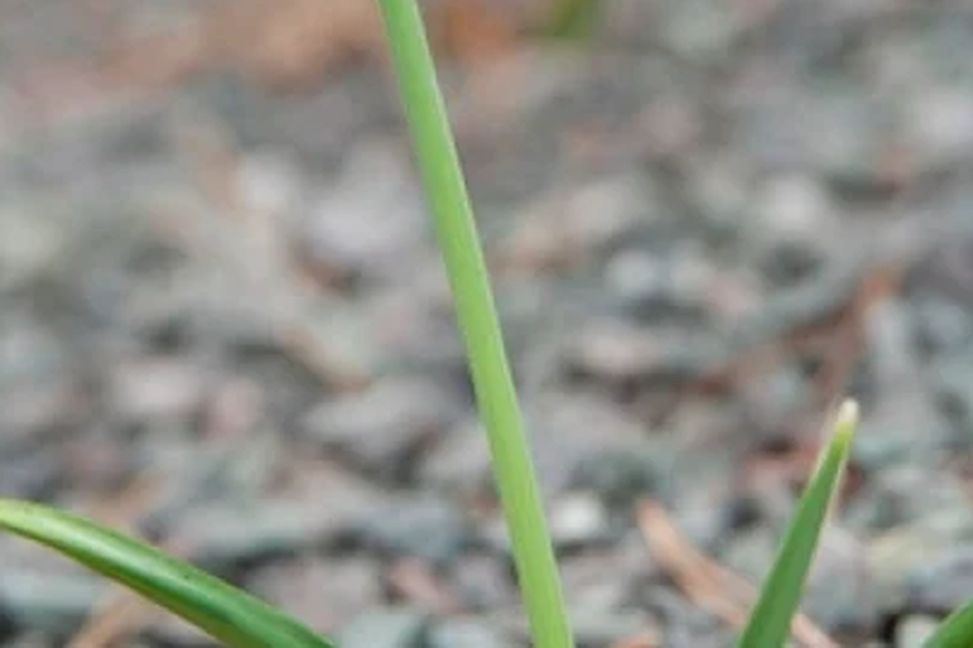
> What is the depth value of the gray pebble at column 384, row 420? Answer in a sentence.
The distance from the camera to the gray pebble at column 384, row 420 is 40.0 cm.
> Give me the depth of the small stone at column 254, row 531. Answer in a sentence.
In camera coordinates, the small stone at column 254, row 531 has a depth of 36.8 cm.
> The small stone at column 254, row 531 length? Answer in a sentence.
The longest measurement of the small stone at column 254, row 531 is around 1.9 cm.
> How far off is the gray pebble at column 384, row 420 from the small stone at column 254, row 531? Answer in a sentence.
The Euclidean distance from the small stone at column 254, row 531 to the gray pebble at column 384, row 420 measures 3.6 cm.
